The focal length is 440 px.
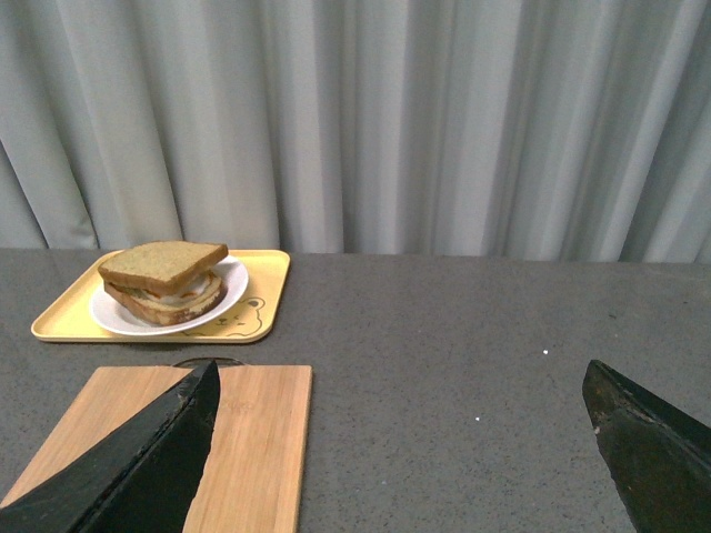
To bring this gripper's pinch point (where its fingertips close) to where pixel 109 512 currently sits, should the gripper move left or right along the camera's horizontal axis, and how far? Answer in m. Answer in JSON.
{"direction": "left", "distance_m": 0.043}

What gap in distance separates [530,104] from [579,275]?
10.72 inches

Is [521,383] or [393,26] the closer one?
[521,383]

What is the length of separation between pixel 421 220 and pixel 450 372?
33.2cm

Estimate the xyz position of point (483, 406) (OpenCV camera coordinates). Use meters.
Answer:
(0.132, 0.140, 0.456)

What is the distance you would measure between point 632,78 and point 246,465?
0.698m

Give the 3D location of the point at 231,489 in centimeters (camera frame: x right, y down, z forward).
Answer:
(-10.3, 18.0, 36.5)

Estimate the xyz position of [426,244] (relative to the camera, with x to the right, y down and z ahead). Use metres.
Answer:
(0.124, -0.048, 0.789)

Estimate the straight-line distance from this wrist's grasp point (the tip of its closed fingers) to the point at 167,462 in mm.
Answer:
48

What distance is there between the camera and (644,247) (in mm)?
735

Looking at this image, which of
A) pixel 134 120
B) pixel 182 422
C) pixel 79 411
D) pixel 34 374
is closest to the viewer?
pixel 182 422

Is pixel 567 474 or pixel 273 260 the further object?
pixel 273 260

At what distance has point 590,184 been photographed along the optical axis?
2.305ft

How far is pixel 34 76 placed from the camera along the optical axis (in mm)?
623

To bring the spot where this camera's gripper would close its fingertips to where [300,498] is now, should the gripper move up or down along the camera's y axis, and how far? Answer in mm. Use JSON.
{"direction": "down", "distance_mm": 169}

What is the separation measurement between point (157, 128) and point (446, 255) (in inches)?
19.71

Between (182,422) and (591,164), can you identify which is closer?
(182,422)

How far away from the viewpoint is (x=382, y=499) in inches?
14.55

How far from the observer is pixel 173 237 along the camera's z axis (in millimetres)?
754

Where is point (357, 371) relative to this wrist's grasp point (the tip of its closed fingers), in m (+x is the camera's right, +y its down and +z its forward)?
(-0.007, 0.091, 0.403)

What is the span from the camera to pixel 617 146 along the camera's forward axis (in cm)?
66.2

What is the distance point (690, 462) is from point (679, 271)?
2.547 feet

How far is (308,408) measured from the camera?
434 millimetres

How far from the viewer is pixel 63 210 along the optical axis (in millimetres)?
716

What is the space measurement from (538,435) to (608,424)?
0.378m

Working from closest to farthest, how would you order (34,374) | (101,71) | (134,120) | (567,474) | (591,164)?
(567,474) < (34,374) < (101,71) < (134,120) < (591,164)

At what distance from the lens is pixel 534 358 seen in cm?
52.1
